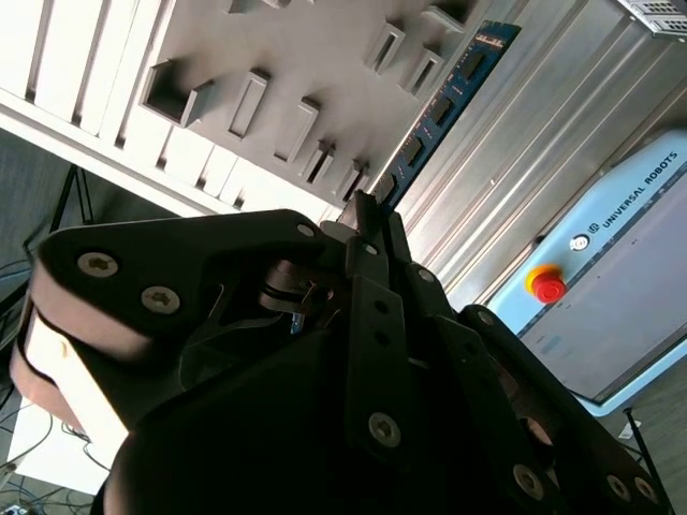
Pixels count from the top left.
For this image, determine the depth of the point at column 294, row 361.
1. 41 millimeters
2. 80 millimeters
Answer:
2.
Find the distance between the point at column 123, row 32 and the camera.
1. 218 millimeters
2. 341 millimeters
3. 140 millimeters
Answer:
2.
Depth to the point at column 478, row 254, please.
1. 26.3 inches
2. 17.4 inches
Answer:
2.
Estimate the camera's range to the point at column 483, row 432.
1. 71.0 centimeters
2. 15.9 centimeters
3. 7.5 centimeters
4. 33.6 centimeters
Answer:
3.
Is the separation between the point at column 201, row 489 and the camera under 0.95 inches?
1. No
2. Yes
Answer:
1.
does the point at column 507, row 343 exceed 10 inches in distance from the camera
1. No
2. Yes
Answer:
1.
